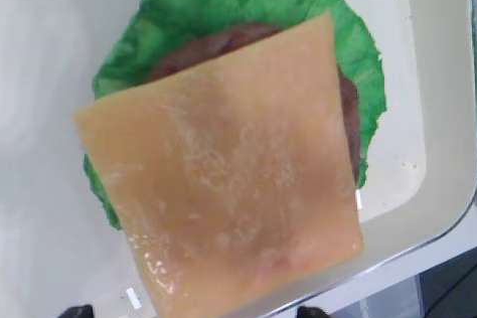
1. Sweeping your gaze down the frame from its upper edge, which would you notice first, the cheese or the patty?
the patty
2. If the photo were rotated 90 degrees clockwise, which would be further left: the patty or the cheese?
the cheese
